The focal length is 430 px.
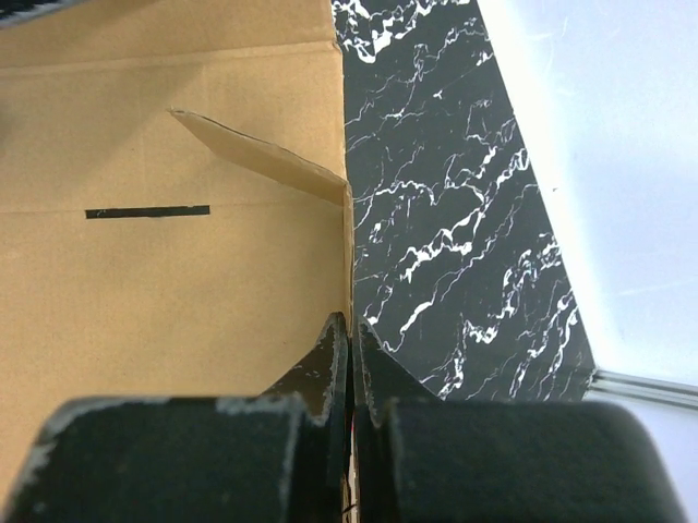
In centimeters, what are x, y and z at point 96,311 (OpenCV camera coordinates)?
(-11.9, 2.1, 19.6)

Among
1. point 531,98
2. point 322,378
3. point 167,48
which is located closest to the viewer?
point 322,378

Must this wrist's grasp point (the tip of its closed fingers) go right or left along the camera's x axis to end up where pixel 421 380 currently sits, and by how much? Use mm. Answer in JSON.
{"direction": "right", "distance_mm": 66}

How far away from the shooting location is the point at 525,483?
3.0cm

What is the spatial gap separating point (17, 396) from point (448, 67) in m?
0.44

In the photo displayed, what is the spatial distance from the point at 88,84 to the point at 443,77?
34.0 centimetres

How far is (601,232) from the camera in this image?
0.58 m

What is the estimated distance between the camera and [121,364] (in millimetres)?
197

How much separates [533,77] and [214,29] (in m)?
0.45

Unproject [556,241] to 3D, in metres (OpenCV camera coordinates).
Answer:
(0.285, -0.035, 0.595)

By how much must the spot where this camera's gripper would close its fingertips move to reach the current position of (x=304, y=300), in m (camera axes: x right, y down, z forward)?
(-0.020, -0.004, 0.044)

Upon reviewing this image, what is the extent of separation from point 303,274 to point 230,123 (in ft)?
0.24

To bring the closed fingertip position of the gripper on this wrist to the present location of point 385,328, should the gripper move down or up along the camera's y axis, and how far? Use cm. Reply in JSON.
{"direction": "down", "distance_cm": 3.5}

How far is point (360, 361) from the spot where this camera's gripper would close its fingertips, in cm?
5.1

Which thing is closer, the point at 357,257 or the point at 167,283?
the point at 167,283

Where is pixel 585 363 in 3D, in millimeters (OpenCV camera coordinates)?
(358, 150, 655)

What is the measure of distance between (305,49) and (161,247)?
0.353 feet

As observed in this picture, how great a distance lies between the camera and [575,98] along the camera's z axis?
19.65 inches

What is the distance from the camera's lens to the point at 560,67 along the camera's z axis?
0.49 metres

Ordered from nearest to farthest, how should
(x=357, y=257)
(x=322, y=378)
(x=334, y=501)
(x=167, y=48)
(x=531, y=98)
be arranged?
(x=334, y=501)
(x=322, y=378)
(x=167, y=48)
(x=357, y=257)
(x=531, y=98)

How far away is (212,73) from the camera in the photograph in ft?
0.60

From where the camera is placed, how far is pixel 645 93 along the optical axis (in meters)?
0.45

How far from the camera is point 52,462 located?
0.100ft

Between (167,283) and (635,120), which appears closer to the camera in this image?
(167,283)

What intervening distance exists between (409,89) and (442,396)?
0.978 ft

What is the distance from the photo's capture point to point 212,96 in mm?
184

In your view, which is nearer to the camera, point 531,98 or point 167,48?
point 167,48
